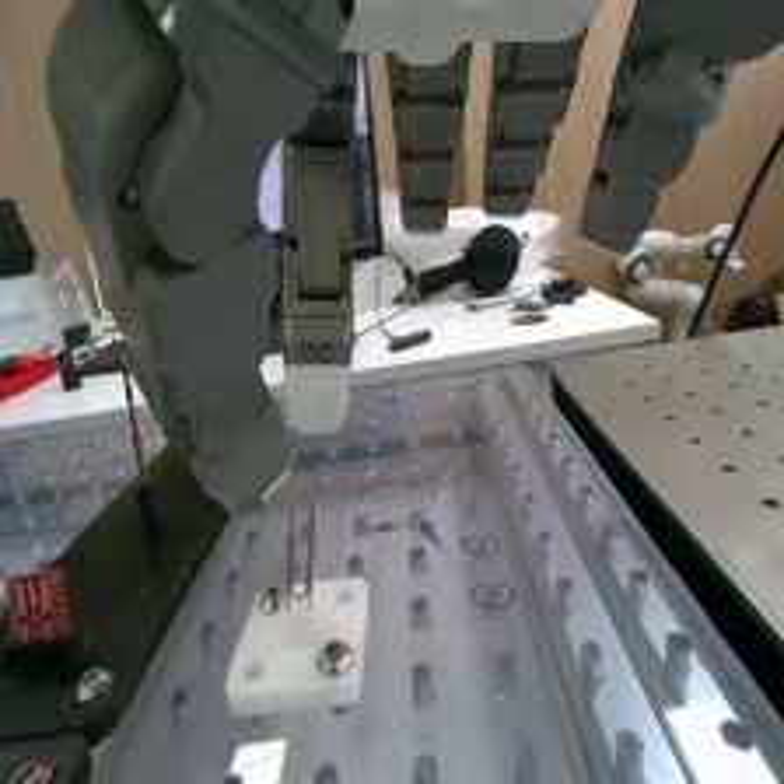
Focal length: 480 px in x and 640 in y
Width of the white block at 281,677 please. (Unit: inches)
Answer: 1.6
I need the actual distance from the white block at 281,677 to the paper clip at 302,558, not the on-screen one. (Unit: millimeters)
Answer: 59
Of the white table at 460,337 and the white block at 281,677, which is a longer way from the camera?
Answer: white table
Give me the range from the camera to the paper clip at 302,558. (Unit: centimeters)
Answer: 19.6
